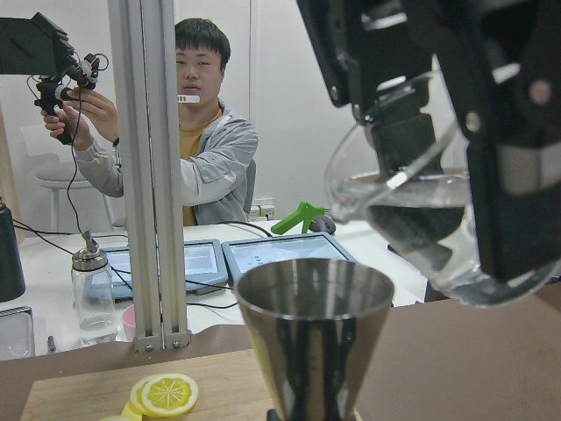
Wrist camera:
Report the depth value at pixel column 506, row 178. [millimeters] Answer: 91 millimeters.
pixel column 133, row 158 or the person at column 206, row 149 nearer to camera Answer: Pixel column 133, row 158.
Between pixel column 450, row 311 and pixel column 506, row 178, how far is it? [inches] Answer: 24.1 inches.
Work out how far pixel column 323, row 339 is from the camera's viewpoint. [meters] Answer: 0.106 meters.
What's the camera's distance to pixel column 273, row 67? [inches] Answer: 93.9 inches.
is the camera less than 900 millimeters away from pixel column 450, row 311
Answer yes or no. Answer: Yes.
